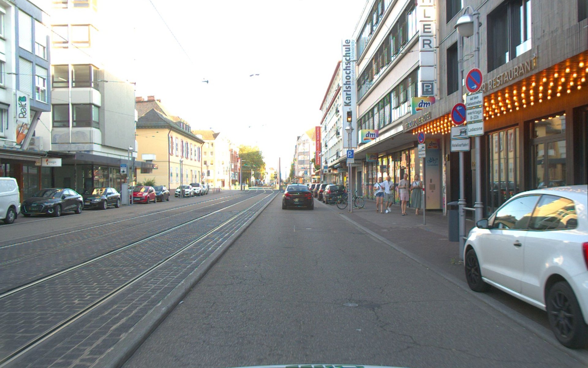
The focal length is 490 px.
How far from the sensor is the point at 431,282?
25.4 feet

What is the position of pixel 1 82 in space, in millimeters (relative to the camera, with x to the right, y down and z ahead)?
(-17636, -5566, 29372)

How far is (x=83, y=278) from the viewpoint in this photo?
7742 millimetres

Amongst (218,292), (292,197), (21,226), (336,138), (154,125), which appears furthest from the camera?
(336,138)

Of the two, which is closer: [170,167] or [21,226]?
[21,226]

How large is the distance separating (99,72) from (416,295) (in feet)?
141

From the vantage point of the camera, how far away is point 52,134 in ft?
137

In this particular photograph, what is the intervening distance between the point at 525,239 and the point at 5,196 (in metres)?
21.6

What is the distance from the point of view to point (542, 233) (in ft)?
17.4

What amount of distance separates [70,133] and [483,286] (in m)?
41.7

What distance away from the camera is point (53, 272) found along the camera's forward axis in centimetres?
841

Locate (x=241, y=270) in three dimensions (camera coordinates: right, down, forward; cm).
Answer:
(-101, 151, 871)

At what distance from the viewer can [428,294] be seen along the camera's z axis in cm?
682

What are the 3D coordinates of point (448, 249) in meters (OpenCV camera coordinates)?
(3.41, 1.49, 11.25)

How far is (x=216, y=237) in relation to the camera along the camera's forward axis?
44.2ft

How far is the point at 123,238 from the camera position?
44.2 ft

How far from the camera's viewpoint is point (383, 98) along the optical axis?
3457 centimetres

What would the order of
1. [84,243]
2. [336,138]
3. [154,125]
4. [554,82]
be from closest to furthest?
1. [554,82]
2. [84,243]
3. [154,125]
4. [336,138]

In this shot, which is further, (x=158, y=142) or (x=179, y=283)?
(x=158, y=142)

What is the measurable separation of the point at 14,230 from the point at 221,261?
12904 mm

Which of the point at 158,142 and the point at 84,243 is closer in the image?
the point at 84,243

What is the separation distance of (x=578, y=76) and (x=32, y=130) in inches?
1322

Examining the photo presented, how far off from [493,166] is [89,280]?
13.6 m
